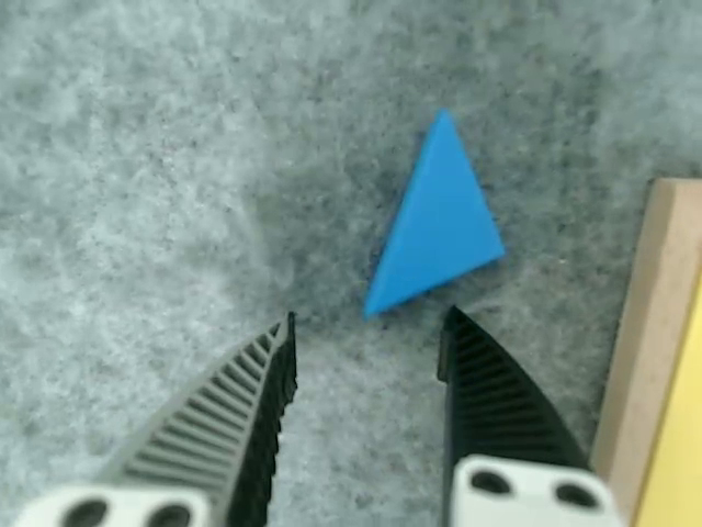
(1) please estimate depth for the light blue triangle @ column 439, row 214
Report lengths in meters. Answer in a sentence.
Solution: I'd estimate 0.106 meters.
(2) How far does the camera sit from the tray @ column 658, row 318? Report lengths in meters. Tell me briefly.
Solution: 0.115 meters.
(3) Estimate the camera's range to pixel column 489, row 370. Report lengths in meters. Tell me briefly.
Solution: Approximately 0.102 meters.
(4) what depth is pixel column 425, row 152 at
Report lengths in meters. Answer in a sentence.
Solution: The camera is 0.105 meters from pixel column 425, row 152.
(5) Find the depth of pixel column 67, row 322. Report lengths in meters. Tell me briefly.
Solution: 0.119 meters.
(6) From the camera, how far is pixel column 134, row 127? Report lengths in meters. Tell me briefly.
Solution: Around 0.108 meters.
